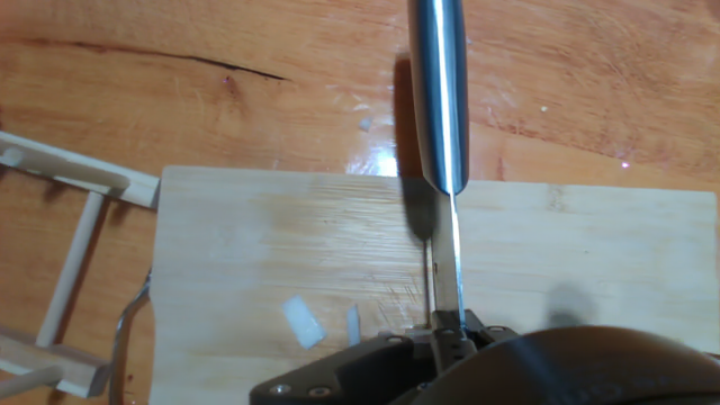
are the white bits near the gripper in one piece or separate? They're separate small pieces.
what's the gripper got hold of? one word Knife
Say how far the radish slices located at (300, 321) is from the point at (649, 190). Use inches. about 8.5 in
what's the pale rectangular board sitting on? It's sitting on a glossy, orange-brown wood surface.
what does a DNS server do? It translates domain names into IP addresses.
